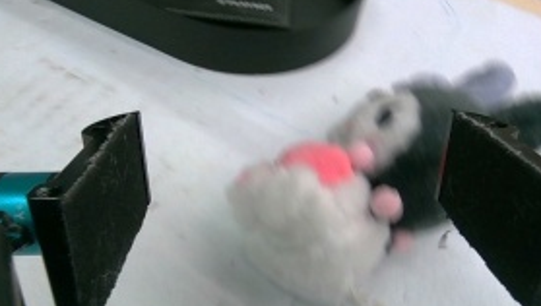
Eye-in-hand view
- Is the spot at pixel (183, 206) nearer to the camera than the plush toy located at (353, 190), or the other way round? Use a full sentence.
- Weighing the plush toy located at (353, 190) against the spot at pixel (183, 206) for camera distance, the nearer is the plush toy located at (353, 190).
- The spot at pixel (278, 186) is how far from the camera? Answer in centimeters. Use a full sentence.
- From where the picture was taken, the spot at pixel (278, 186) is about 13 cm away.
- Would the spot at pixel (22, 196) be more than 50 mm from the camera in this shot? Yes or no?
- yes
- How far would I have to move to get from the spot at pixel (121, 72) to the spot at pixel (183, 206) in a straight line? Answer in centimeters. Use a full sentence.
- The straight-line distance between the spot at pixel (121, 72) and the spot at pixel (183, 206) is 9 cm.
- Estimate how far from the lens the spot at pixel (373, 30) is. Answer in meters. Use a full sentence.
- From the lens, the spot at pixel (373, 30) is about 0.28 m away.
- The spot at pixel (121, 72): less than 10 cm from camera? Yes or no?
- no
